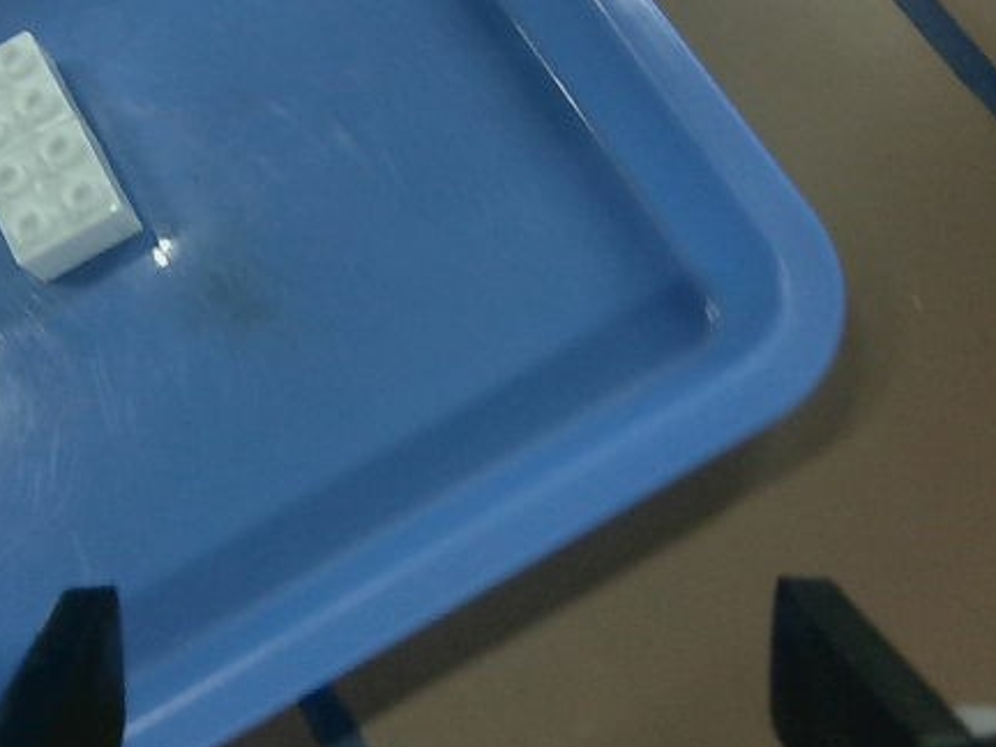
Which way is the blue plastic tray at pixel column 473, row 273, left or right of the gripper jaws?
right
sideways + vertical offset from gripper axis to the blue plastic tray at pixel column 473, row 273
1.8 cm to the right and 2.9 cm up
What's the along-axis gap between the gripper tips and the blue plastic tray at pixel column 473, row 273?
13.7 cm
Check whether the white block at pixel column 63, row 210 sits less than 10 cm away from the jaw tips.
no
